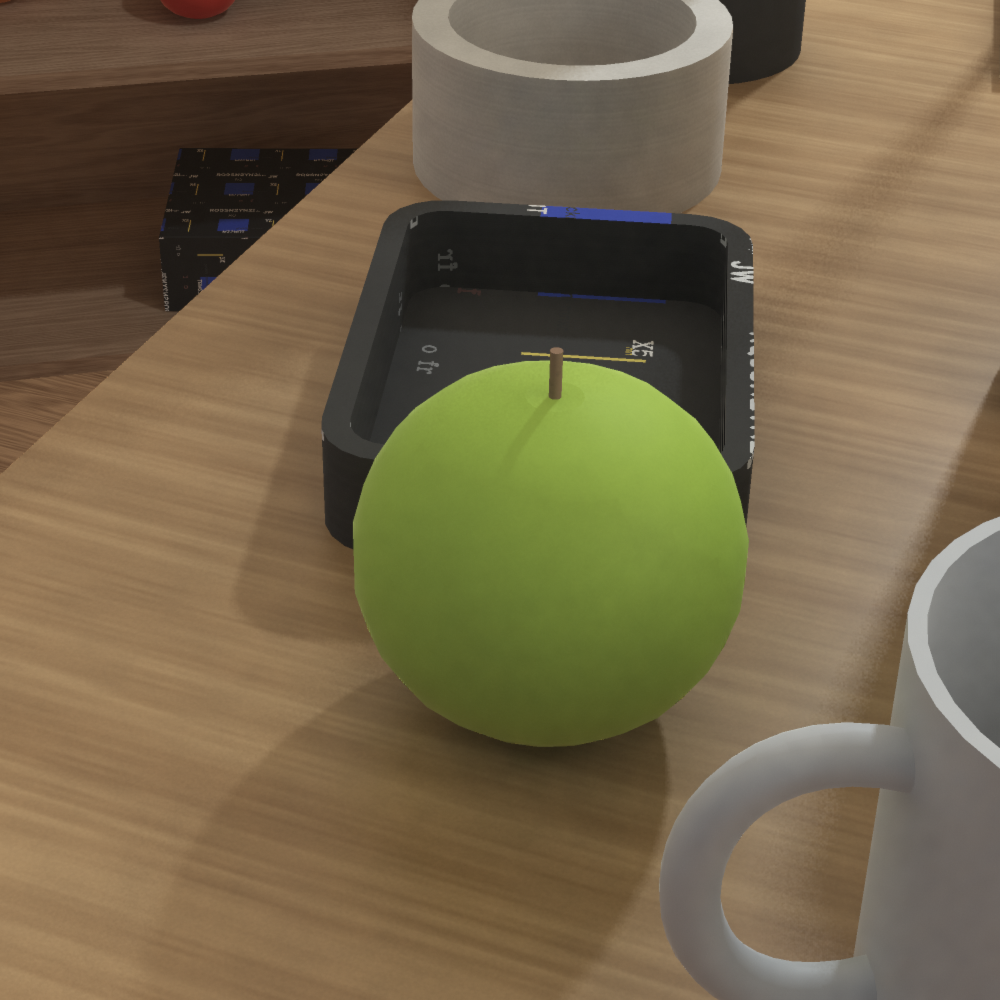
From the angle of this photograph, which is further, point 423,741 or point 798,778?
point 423,741

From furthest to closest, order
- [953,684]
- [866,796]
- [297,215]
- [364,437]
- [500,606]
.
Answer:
[297,215] > [364,437] > [866,796] > [500,606] > [953,684]

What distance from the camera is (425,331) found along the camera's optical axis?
56.7 cm

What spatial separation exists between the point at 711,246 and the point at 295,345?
11.7 cm

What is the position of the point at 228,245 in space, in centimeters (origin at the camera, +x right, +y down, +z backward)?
(-25.1, -23.5, -193.0)

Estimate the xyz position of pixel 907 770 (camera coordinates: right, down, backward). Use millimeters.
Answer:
(62, 41, -316)

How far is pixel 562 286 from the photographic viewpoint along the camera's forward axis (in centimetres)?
58.5

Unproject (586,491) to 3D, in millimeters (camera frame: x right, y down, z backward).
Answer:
(16, -2, -388)

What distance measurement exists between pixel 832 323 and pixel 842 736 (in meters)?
0.28

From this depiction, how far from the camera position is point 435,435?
40.2 cm

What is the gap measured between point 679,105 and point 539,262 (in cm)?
7.3

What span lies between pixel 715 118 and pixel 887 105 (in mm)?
100

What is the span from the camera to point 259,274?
599mm

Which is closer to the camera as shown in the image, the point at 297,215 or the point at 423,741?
the point at 423,741

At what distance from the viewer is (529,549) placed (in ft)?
1.26

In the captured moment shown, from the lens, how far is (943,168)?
0.67 m

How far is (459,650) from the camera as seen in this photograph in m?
0.39

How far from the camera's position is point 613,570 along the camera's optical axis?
1.268 feet

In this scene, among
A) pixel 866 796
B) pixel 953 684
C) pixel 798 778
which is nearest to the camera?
pixel 798 778

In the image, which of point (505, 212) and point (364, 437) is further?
point (505, 212)

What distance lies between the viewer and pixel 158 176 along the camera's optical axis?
2155 mm

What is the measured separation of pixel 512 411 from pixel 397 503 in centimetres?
2.8

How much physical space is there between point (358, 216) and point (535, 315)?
0.08 metres
